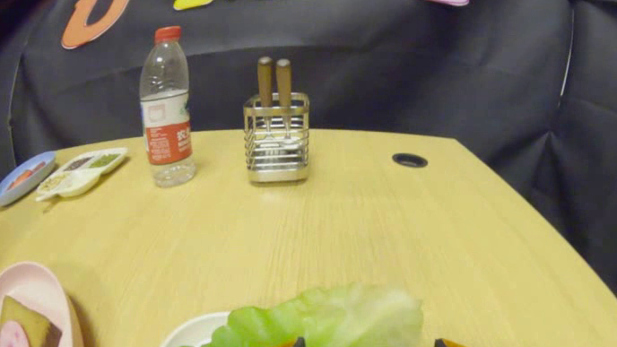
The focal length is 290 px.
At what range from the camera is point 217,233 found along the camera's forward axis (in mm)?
273

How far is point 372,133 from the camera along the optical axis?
592 mm

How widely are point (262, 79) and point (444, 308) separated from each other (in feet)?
0.92

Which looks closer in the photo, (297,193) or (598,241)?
(297,193)

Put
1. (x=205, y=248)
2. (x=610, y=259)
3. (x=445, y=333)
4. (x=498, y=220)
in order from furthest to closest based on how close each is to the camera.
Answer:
(x=610, y=259), (x=498, y=220), (x=205, y=248), (x=445, y=333)

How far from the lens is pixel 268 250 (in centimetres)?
24.8

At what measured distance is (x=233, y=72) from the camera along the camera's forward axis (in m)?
0.65

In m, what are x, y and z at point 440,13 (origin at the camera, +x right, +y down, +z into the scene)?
(0.283, -0.488, 0.565)

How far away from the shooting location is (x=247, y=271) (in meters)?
0.22

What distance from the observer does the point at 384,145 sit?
1.702 feet

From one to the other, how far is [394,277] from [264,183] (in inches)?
8.82

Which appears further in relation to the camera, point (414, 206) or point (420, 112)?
point (420, 112)

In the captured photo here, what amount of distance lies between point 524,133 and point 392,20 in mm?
496

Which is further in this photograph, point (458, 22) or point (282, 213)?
point (458, 22)

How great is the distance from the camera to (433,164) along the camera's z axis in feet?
1.43

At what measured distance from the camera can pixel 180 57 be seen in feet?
1.01

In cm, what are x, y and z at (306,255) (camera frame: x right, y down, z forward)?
(-0.4, 8.0, 24.0)

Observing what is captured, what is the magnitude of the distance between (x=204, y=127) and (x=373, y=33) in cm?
48.2

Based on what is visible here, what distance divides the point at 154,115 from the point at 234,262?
0.759 ft

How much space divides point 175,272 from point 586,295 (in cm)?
38.0

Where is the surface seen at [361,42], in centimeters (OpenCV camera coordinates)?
(10.3, -36.7, 62.3)

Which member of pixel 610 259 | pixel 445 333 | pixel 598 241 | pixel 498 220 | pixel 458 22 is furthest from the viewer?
pixel 458 22

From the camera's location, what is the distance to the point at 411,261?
0.739ft
